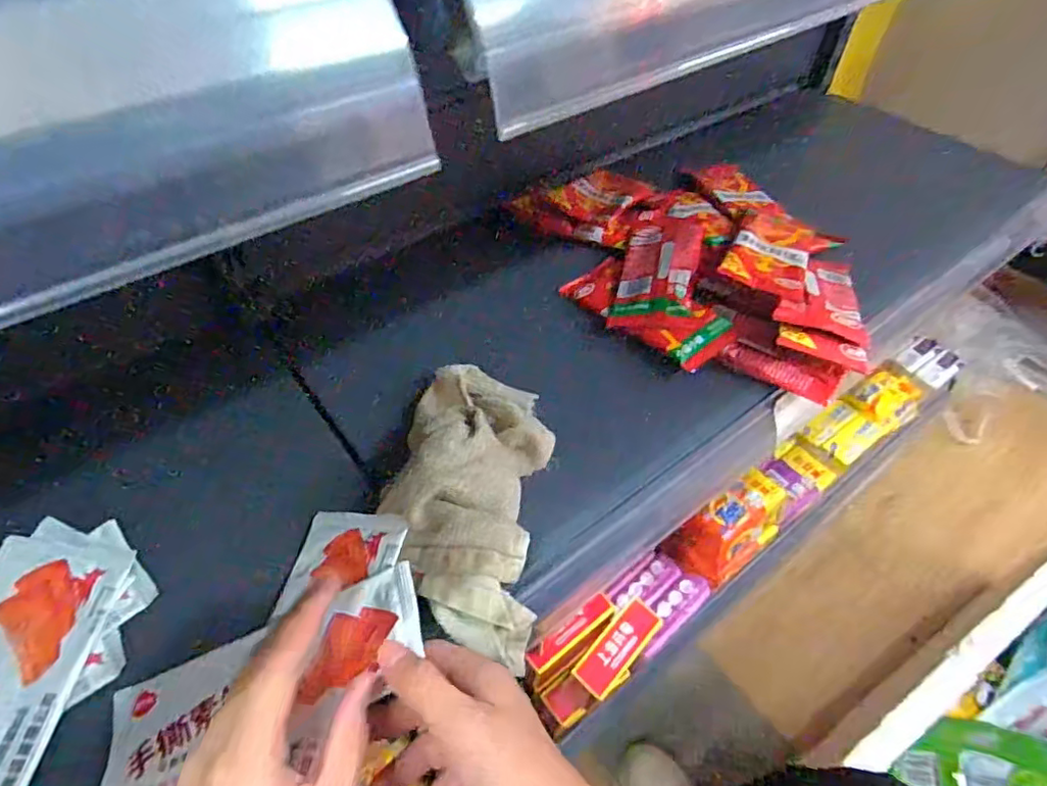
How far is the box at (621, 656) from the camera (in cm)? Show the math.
Endpoints: (651, 608), (585, 689)
Actual size ≈ 9.1 cm
Size in the image = sqrt((651 - 585)^2 + (689 - 608)^2) = 104 px
Focal length ≈ 600 px
Depth = focal length * actual size / size in the image = 600 * 9.1 / 104 = 52.5 cm
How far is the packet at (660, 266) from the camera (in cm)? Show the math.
Endpoints: (656, 219), (656, 325)
Actual size ≈ 10.3 cm
Size in the image = 325 - 219 = 106 px
Depth = focal length * actual size / size in the image = 600 * 10.3 / 106 = 58.3 cm
